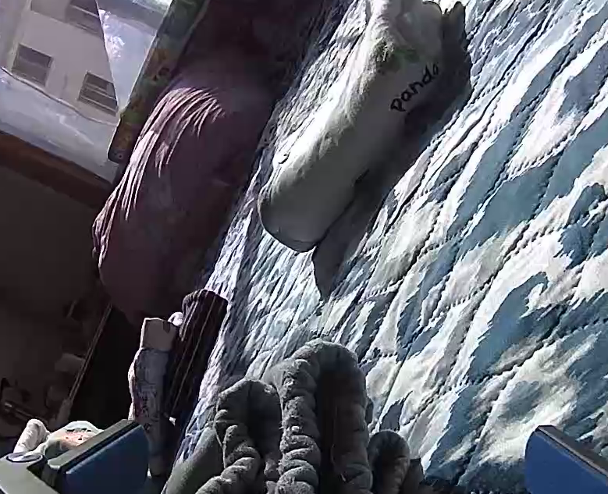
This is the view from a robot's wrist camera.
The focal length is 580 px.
Of the point at (x=289, y=143) and the point at (x=72, y=56), nearest the camera position is the point at (x=289, y=143).
Of the point at (x=357, y=80) and the point at (x=582, y=138), the lower depth value goes to the point at (x=582, y=138).
The point at (x=300, y=72) and the point at (x=494, y=251) differ in depth, and the closer of them is the point at (x=494, y=251).
The point at (x=583, y=117) appears at a camera distance of 0.206 m.
The real-world distance between the point at (x=582, y=138) and the point at (x=300, y=72) is approximately 1.178 m.
